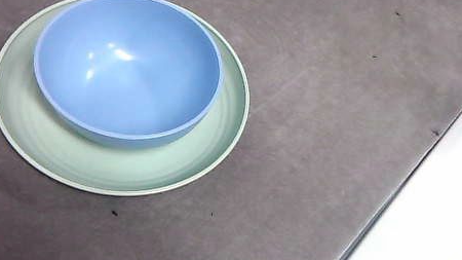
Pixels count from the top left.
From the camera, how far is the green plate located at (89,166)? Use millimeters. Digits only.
363
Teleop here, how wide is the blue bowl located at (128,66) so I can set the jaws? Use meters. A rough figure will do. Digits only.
0.14
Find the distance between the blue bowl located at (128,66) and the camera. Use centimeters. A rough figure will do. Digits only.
41
